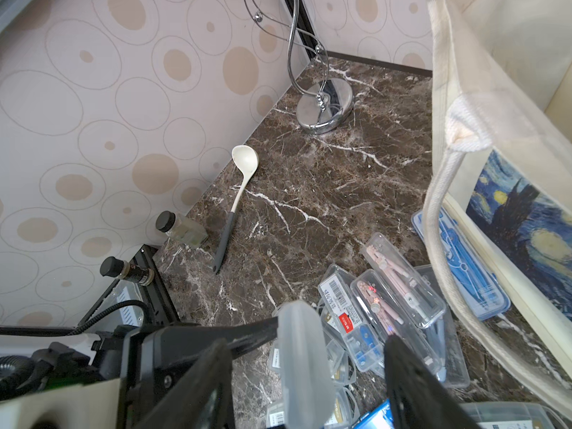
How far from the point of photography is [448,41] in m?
0.14

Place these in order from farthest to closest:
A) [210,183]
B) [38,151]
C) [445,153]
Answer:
[210,183]
[38,151]
[445,153]

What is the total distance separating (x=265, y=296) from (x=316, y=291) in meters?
0.11

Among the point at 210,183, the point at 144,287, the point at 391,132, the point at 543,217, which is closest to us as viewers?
the point at 543,217

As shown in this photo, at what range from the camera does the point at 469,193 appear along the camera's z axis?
10.03 inches

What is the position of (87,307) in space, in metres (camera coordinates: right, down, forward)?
(-0.539, 0.239, 0.708)

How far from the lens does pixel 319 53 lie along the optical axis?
683 millimetres

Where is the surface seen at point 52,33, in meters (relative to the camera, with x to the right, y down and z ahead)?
(-0.391, -0.284, 0.436)

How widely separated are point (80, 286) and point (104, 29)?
0.57m

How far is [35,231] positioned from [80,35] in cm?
38.3

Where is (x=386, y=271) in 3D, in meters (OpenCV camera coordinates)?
(0.150, 0.079, 0.345)

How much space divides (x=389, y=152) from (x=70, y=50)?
1.975 ft

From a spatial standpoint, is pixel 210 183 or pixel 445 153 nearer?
pixel 445 153

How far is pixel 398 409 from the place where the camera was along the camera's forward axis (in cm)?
7.9

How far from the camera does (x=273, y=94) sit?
0.73 metres

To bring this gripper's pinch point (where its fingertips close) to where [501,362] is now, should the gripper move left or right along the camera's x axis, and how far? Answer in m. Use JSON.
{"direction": "right", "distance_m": 0.153}

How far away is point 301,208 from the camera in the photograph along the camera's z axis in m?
0.50

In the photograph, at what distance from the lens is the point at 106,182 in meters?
0.59

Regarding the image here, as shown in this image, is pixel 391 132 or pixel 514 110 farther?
pixel 391 132

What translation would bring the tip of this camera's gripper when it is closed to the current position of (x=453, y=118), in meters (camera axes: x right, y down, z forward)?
(0.095, -0.105, 0.044)

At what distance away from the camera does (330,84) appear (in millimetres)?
574

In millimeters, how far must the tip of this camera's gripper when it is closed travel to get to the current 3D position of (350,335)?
268

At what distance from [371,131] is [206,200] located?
44.5 centimetres

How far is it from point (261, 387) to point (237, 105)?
0.62 m

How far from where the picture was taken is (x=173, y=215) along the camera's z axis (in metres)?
0.54

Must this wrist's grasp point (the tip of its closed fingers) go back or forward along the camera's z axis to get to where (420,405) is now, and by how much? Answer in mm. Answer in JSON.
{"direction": "back", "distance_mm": 32}

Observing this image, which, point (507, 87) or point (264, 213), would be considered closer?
point (507, 87)
